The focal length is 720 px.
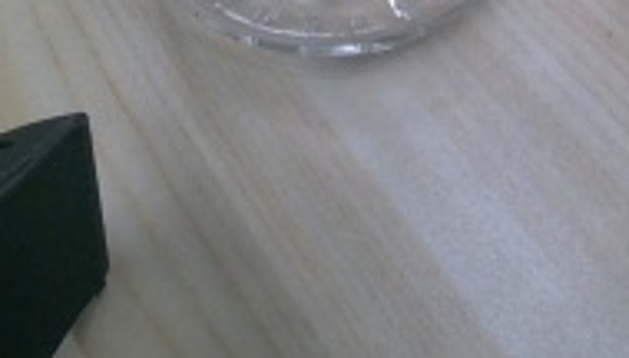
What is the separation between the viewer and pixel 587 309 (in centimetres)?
9.3

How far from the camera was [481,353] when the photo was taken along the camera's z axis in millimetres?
92

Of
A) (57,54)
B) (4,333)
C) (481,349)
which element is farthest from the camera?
(57,54)

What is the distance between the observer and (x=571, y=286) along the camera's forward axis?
0.094 meters

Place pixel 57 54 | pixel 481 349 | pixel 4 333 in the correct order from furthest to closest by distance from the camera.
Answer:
pixel 57 54 > pixel 481 349 > pixel 4 333

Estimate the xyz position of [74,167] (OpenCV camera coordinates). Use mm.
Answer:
(-26, -2, 83)

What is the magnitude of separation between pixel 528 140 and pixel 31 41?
78 mm

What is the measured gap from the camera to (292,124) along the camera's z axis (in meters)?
0.106

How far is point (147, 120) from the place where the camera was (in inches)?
4.27

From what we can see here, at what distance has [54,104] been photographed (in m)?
0.111

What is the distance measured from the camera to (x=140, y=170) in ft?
0.347

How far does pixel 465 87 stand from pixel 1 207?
0.211 ft

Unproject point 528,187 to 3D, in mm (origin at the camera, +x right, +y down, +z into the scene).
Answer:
(30, 1, 99)

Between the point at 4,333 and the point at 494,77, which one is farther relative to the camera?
the point at 494,77

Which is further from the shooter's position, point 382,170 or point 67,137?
point 382,170

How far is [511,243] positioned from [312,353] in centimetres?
3.0

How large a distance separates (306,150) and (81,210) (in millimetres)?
33

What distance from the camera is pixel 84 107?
111mm

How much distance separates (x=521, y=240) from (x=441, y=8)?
0.039 metres

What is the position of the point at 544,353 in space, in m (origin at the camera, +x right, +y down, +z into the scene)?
(0.029, 0.022, 0.091)

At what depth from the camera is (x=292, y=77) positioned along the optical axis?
0.109 metres

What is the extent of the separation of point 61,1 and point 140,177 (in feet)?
0.115
